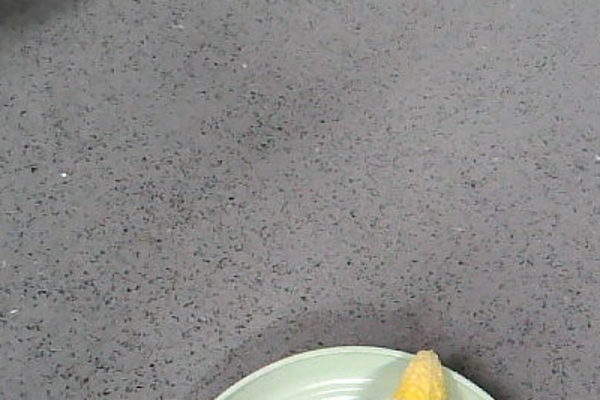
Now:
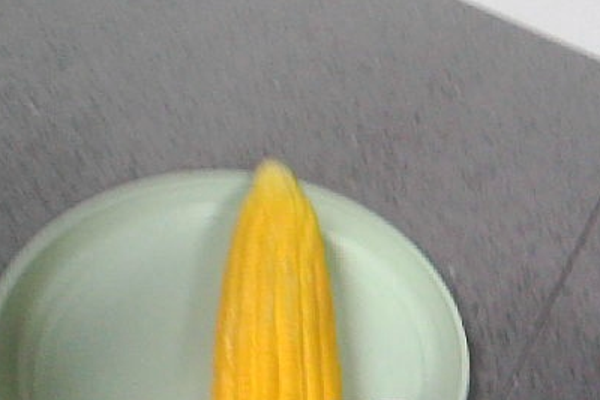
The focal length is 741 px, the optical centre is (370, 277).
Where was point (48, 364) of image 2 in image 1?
out of view
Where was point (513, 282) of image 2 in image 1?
out of view
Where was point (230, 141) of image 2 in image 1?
[407, 268]
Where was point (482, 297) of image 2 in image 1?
out of view
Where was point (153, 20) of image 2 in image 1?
[366, 87]
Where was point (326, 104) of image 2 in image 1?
[522, 222]
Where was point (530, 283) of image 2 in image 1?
out of view
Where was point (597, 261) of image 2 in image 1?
out of view
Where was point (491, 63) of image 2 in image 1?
out of view
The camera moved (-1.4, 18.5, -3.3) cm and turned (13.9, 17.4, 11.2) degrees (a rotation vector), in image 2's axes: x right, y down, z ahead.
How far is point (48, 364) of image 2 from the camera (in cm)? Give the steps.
Match in image 1: out of view, so can't triangulate
Depth by eye: about 30.5 cm
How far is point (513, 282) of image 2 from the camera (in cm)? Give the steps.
Match in image 1: out of view, so can't triangulate
Depth by eye: about 40.7 cm
